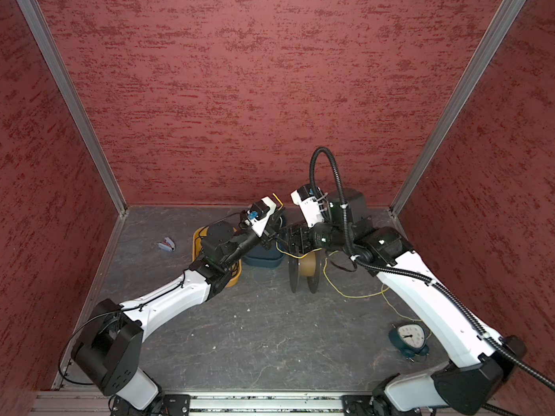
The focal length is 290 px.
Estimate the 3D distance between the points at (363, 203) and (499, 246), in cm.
52.3
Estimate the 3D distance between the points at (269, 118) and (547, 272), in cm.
81.8
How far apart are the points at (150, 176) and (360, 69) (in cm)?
82.0
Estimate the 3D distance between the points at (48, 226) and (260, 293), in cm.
67.4
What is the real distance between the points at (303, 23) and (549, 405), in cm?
107.0
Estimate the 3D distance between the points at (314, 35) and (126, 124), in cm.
65.0
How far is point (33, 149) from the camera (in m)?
0.76
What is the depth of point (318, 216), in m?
0.64
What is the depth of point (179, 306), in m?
0.55
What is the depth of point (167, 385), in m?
0.80
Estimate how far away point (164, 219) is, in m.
1.21
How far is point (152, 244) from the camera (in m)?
1.12
